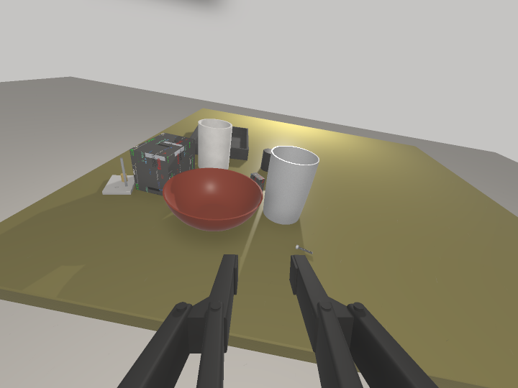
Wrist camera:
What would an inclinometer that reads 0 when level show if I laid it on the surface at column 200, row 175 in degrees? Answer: 68
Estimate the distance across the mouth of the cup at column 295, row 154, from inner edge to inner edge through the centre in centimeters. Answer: 8.9
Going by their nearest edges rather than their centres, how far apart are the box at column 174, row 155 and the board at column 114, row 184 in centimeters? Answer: 0.6
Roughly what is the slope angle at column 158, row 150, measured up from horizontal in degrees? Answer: 0
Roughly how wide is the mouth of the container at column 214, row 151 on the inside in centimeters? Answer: 7.9
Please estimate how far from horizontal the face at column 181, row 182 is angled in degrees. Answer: 66
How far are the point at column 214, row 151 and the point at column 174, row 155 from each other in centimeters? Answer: 13.4
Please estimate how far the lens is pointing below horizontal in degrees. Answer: 31
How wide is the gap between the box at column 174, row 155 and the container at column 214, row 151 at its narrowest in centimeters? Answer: 2.7
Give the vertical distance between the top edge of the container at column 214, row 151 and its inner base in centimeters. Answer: 11.7
